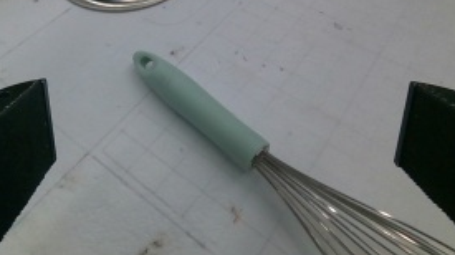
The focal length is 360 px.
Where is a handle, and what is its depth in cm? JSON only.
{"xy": [177, 90], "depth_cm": 25.1}
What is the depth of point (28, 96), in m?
0.086
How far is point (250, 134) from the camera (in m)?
0.224
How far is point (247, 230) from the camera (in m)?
0.209
